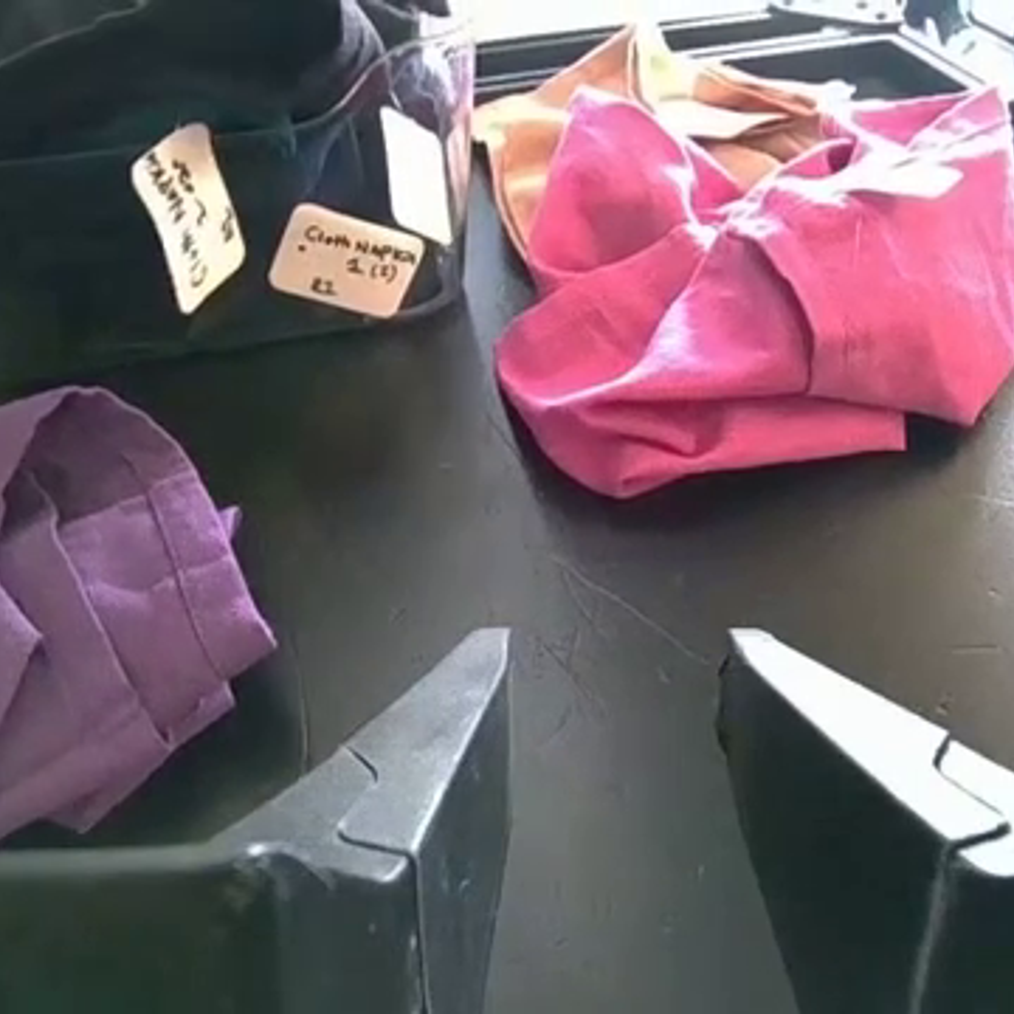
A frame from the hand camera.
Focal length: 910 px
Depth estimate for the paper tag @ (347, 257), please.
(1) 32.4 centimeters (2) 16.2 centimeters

(1) 32.4 centimeters

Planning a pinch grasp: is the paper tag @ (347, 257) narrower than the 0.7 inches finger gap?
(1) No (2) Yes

(1) No

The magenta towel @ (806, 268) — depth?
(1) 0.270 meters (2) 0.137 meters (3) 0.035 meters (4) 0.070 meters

(1) 0.270 meters

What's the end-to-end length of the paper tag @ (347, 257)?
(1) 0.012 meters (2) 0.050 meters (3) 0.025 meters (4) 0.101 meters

(2) 0.050 meters

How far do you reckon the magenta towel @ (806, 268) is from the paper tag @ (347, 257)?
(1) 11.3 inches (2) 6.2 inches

(2) 6.2 inches

